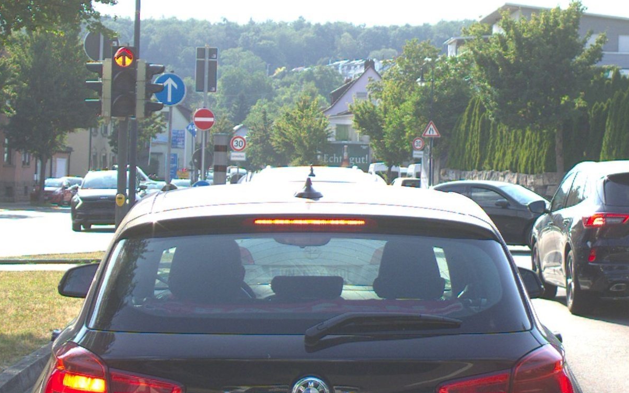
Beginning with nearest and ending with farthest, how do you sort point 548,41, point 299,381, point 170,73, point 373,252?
point 299,381
point 373,252
point 170,73
point 548,41

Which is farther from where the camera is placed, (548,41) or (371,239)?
(548,41)

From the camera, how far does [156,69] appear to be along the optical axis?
2887 cm

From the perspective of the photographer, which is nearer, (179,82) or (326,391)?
(326,391)

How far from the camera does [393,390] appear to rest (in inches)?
193

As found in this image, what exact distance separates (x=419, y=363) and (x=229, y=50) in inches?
1794

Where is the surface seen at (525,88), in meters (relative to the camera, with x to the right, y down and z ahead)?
(7.21, -3.69, 61.48)

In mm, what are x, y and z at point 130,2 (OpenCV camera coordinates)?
(-1742, -1816, 16994)

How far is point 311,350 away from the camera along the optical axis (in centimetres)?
496

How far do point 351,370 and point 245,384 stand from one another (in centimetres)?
29

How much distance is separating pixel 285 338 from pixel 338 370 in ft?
0.63

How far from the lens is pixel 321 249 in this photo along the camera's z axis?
5107 millimetres

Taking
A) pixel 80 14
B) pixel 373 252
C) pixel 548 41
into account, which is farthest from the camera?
pixel 548 41

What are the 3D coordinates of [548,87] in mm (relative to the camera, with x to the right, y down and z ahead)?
(7944, -3672, 61129)

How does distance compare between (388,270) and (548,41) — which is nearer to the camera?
(388,270)

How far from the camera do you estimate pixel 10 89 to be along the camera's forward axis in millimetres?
76996

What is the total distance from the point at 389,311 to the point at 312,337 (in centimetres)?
30

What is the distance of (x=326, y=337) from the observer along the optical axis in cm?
495

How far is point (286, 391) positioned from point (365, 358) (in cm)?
24

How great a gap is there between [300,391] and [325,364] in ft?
0.44

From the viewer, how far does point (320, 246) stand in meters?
5.21

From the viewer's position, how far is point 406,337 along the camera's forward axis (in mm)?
4942

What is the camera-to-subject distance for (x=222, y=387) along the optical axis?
496cm
